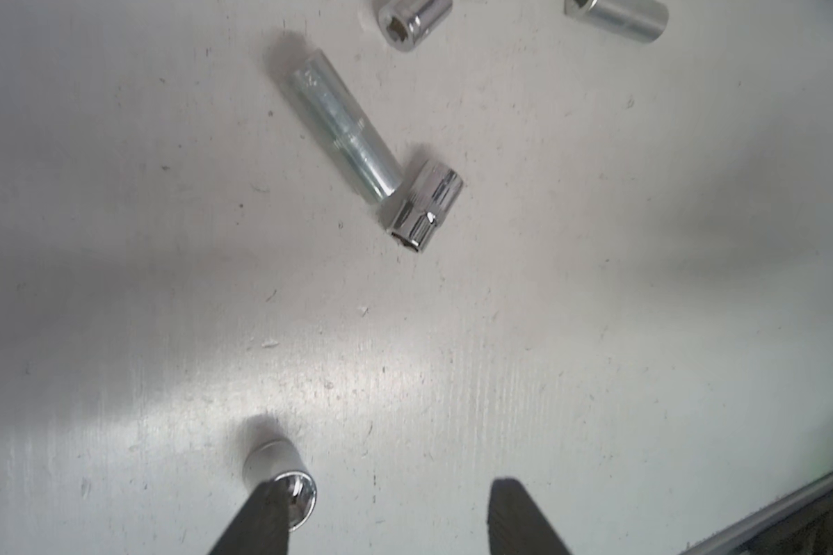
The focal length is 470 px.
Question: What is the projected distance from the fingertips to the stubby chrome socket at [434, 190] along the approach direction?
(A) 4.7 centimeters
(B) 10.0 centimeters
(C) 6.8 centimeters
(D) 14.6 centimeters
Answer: B

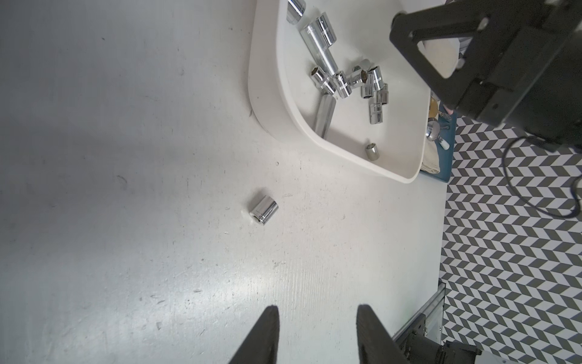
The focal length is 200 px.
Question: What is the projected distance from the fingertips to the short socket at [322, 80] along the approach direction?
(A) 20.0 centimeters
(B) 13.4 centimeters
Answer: A

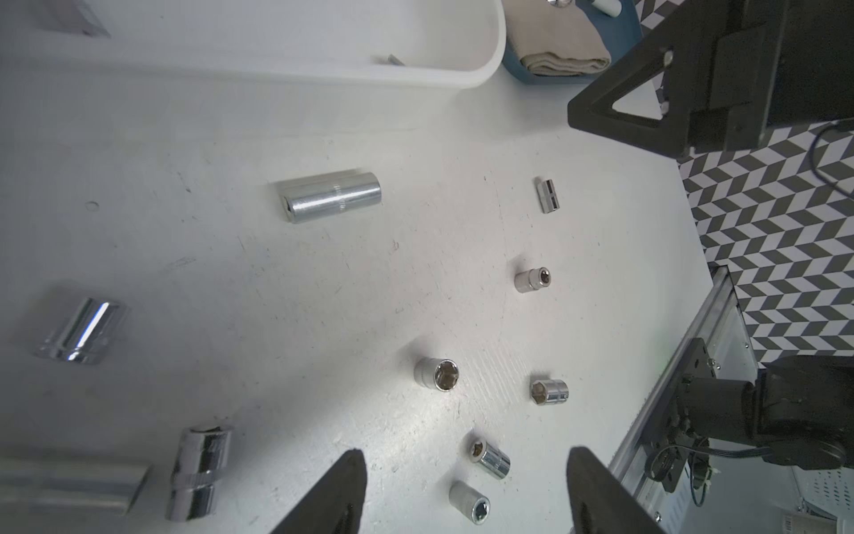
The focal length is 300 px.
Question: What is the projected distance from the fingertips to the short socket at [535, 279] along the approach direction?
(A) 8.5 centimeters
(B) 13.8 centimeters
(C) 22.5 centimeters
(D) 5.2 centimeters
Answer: B

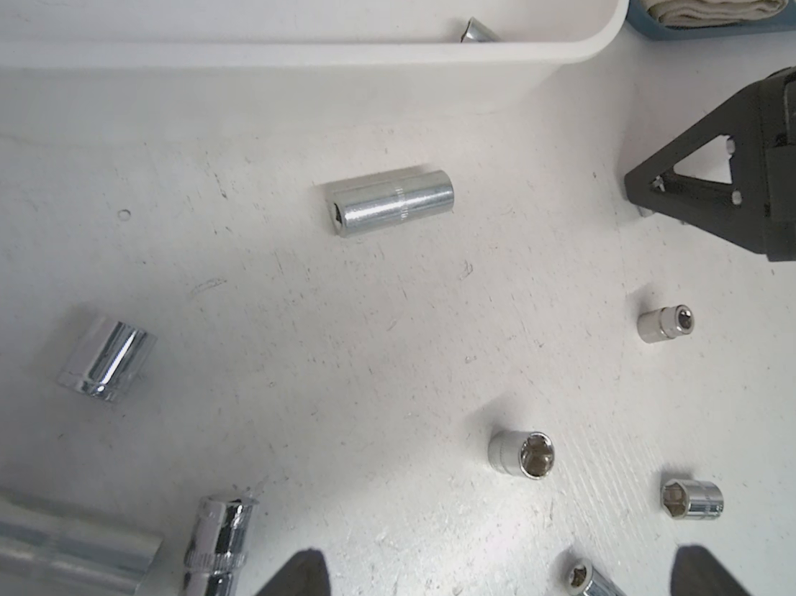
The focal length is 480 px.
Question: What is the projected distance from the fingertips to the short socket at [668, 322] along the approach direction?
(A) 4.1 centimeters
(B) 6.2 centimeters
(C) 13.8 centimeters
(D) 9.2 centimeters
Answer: C

